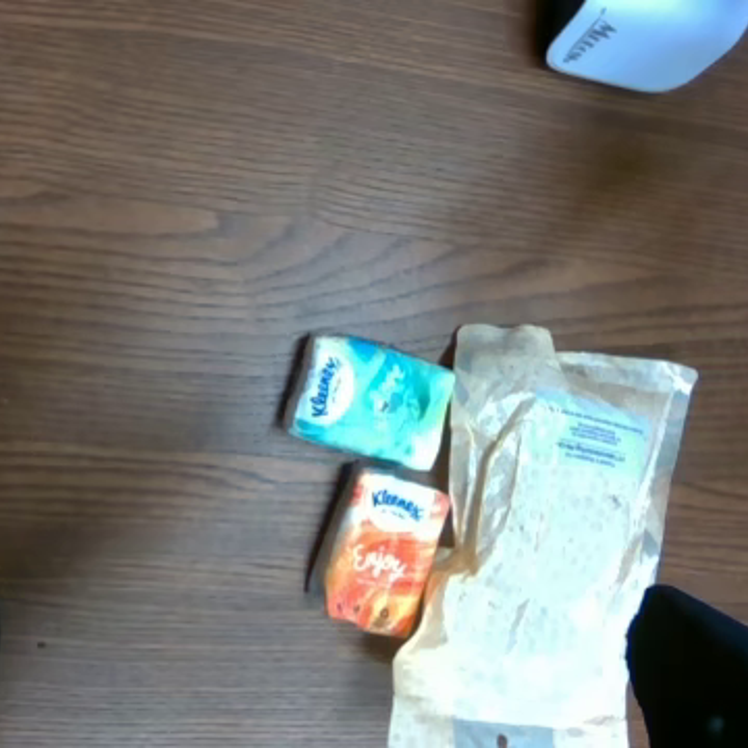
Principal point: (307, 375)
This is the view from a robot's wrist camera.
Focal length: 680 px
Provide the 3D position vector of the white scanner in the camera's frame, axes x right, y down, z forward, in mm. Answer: (171, -171, 345)
